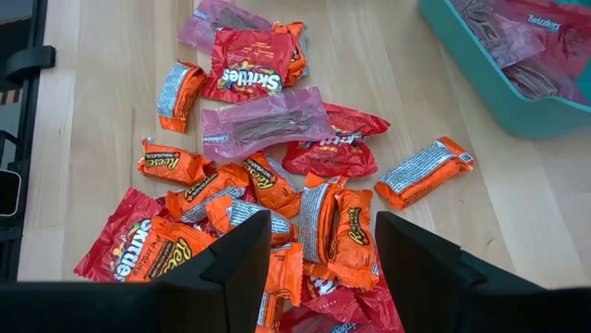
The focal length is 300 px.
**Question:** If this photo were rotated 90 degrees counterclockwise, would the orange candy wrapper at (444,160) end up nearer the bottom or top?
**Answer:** Top.

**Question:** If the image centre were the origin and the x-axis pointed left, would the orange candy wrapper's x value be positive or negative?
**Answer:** Negative.

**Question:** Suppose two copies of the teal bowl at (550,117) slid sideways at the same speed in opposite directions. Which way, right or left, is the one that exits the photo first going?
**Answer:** Right.

